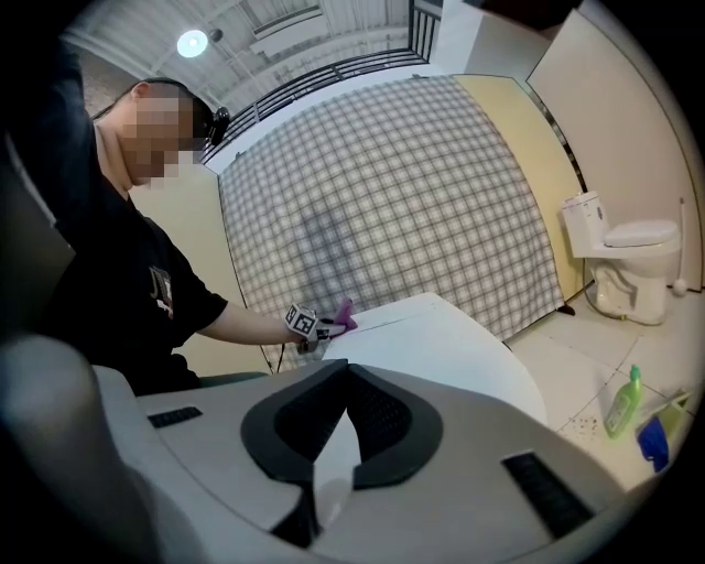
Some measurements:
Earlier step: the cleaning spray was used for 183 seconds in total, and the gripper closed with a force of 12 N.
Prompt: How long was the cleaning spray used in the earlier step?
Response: 183 seconds

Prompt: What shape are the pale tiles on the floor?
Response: The floor tiles are four-sided, like squares or rectangles.

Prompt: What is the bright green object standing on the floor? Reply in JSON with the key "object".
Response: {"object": "bottle"}

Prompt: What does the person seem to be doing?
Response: Wiping a white surface

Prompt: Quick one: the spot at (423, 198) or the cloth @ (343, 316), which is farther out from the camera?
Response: the spot at (423, 198)

